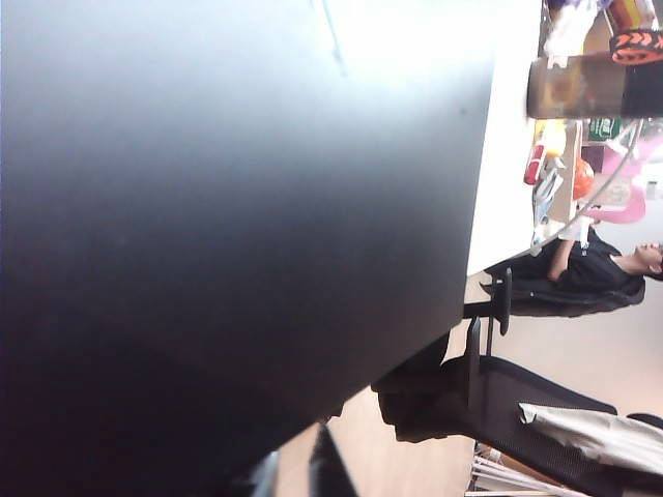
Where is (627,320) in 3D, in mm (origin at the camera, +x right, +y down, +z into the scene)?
(1875, 463, 3090)

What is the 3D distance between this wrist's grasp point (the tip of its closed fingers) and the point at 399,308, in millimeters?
60

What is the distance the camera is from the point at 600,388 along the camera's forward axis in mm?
3216

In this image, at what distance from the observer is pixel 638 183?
3.745 feet

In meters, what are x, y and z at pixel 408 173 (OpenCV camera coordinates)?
(0.020, -0.023, 0.139)

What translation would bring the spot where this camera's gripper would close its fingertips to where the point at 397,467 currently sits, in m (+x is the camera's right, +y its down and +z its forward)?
(0.327, 1.180, 2.544)

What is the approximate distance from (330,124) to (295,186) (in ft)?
0.060

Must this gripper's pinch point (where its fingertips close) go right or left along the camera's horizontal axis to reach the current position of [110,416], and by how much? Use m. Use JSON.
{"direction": "left", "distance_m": 0.018}

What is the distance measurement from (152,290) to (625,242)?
3.550 metres

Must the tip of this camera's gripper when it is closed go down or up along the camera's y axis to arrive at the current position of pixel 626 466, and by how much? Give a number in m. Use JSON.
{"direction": "down", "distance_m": 0.539}

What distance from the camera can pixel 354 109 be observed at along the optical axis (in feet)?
0.344

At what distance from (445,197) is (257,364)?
0.386 ft

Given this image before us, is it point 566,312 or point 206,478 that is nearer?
point 206,478

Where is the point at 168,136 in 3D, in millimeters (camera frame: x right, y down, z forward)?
(-23, -15, 62)

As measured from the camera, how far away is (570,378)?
3.328 m

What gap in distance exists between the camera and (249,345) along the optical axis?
3.06 inches

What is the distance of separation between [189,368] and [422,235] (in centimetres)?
10.5

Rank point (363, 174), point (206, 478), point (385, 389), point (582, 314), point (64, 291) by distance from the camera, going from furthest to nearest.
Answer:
point (582, 314)
point (385, 389)
point (363, 174)
point (206, 478)
point (64, 291)

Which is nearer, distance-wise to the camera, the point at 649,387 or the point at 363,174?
the point at 363,174

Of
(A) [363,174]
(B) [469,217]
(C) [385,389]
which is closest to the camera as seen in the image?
(A) [363,174]

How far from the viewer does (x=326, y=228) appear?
98mm

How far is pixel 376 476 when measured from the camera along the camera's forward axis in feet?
7.750

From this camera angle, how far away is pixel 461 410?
131.4 cm

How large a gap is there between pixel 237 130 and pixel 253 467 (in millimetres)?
56

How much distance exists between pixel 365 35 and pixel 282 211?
0.161 ft

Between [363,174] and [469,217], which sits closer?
[363,174]

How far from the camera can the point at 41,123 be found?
48 millimetres
